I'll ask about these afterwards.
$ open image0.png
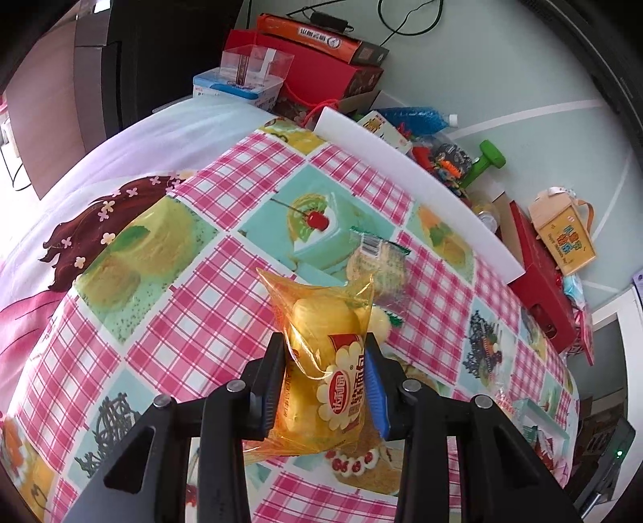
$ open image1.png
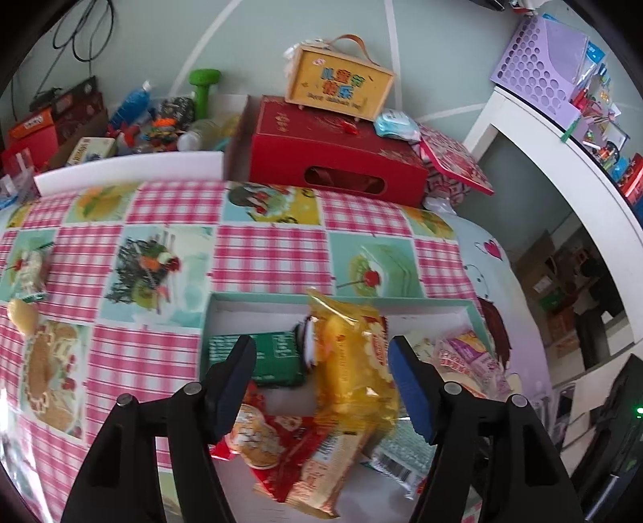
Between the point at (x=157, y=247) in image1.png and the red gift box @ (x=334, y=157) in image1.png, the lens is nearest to the point at (x=157, y=247) in image1.png.
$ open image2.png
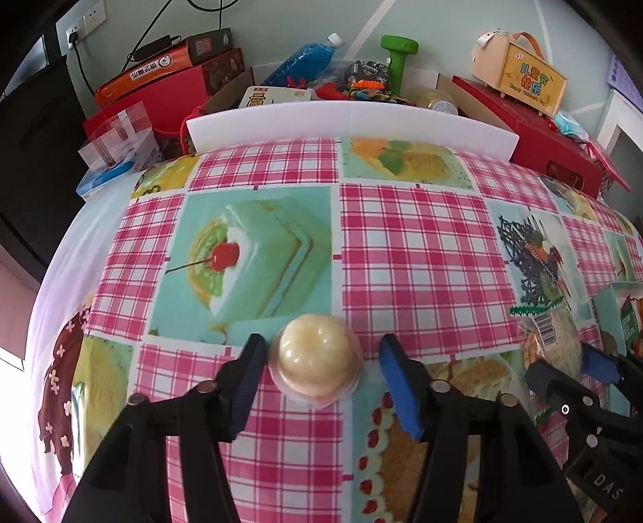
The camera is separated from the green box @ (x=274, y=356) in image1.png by 180 millimetres.
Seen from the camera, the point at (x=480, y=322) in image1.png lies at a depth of 252 millimetres.
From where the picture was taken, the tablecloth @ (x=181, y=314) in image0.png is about 147 millimetres away.
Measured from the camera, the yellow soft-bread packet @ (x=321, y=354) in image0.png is 97 millimetres away.
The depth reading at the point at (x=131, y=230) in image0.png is 153 millimetres.
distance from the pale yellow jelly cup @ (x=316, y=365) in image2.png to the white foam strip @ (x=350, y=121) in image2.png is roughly 235 millimetres
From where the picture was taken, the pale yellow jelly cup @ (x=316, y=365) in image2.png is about 88 millimetres away.
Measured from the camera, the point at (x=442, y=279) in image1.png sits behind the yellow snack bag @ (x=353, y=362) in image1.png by 168 millimetres.
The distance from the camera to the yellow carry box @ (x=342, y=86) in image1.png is 393 millimetres.
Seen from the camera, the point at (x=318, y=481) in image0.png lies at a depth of 127 millimetres.
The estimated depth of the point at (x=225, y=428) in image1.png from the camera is 68 millimetres.
